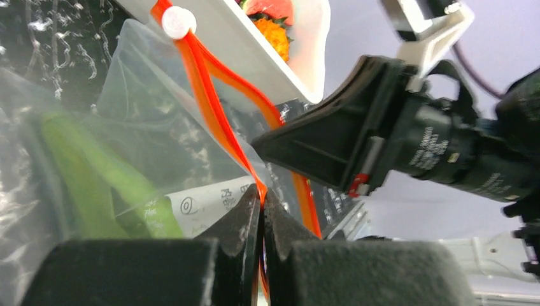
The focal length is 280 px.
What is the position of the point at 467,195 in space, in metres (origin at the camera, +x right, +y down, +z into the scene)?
(0.508, 0.100, 0.682)

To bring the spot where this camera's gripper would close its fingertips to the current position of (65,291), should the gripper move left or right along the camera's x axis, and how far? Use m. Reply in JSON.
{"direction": "left", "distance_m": 0.021}

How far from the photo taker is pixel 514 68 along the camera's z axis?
0.59 metres

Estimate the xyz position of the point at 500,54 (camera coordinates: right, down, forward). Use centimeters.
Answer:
(51.4, -22.1, 59.5)

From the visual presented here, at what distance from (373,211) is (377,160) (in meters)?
0.71

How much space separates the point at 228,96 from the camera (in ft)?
1.48

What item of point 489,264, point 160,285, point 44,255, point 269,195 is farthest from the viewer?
point 489,264

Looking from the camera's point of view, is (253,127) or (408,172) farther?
(253,127)

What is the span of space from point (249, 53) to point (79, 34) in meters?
0.19

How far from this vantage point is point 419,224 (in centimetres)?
76.4

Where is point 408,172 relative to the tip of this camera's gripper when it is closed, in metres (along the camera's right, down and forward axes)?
(0.111, -0.006, 0.058)

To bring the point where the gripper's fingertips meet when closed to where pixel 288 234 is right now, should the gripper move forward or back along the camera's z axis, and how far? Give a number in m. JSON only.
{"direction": "back", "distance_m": 0.067}

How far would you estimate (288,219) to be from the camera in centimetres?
9.5

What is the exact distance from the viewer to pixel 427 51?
0.18 meters

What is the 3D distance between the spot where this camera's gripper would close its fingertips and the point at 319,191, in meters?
0.53

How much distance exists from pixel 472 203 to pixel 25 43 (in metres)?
0.89

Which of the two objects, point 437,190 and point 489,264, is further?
point 437,190

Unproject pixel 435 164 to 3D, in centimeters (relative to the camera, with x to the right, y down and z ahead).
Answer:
(12.2, 0.7, 19.5)

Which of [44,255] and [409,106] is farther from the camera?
[44,255]

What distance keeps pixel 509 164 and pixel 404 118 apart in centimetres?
8.5

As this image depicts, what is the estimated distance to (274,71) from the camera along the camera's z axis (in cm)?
36.7

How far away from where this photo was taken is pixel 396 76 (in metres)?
0.17

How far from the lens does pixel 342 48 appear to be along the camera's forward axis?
0.78 meters

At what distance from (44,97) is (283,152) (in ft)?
0.80

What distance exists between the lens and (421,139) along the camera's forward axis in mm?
190

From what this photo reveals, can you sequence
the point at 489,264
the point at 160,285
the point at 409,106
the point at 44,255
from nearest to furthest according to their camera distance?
the point at 160,285 → the point at 409,106 → the point at 44,255 → the point at 489,264
